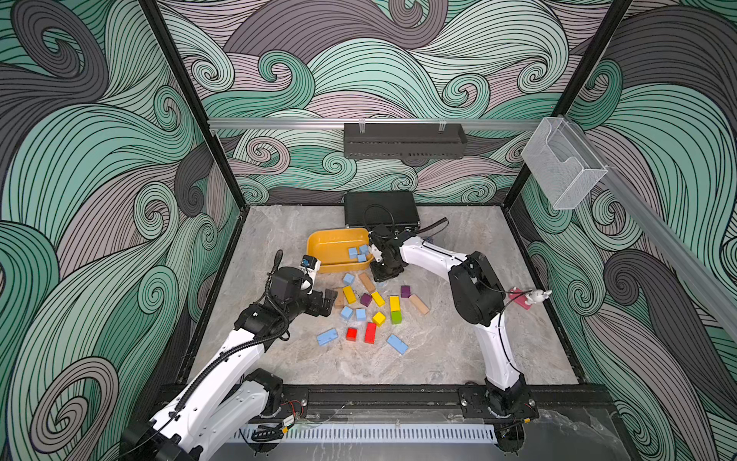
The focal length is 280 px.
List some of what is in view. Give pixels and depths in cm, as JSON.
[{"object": "yellow long block", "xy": [350, 296], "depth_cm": 95.2}, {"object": "yellow cube", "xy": [379, 319], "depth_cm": 88.4}, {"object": "red long block", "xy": [370, 330], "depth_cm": 87.9}, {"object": "yellow block", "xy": [376, 296], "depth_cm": 95.0}, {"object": "green cube", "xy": [396, 317], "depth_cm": 90.3}, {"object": "red cube", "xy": [351, 333], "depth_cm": 84.7}]
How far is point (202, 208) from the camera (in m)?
0.981
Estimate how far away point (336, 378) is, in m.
0.792
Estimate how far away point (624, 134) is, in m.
0.724
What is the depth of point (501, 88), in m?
0.902
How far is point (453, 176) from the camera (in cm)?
117.8
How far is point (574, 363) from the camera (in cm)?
85.2
